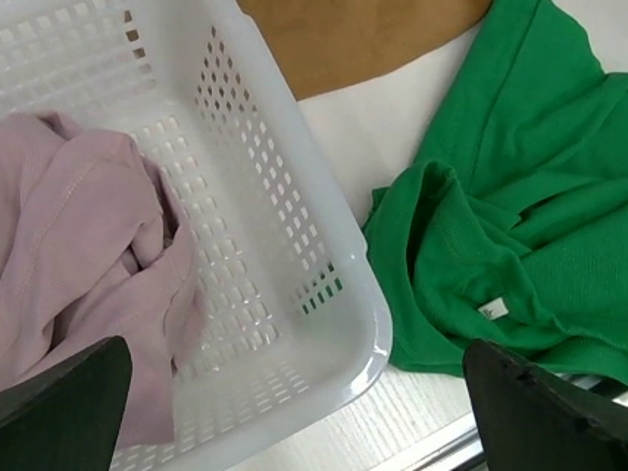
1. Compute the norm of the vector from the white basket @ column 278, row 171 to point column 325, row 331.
Roughly 91 mm
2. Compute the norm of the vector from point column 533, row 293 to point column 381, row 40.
Roughly 210 mm
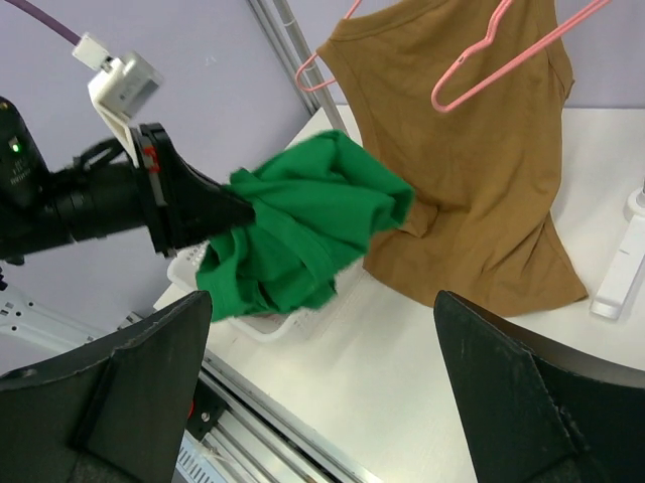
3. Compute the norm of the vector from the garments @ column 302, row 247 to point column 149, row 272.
Roughly 681 mm
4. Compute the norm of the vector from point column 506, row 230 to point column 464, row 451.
Roughly 306 mm
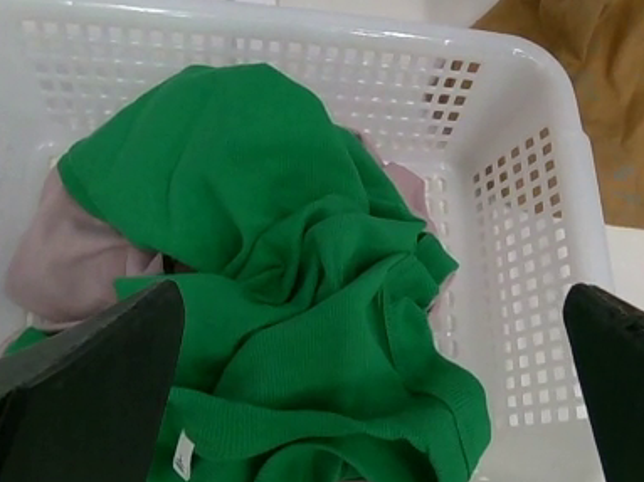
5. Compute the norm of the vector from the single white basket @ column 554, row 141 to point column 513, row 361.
Roughly 128 mm
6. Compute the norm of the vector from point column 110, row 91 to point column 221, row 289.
Roughly 161 mm
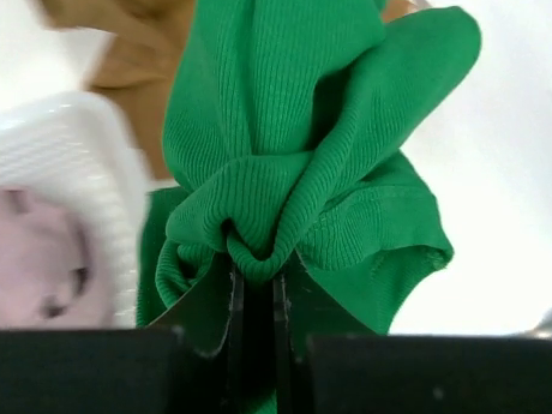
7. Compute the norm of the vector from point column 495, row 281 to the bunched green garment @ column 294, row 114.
Roughly 399 mm
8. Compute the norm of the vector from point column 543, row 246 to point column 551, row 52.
Roughly 208 mm
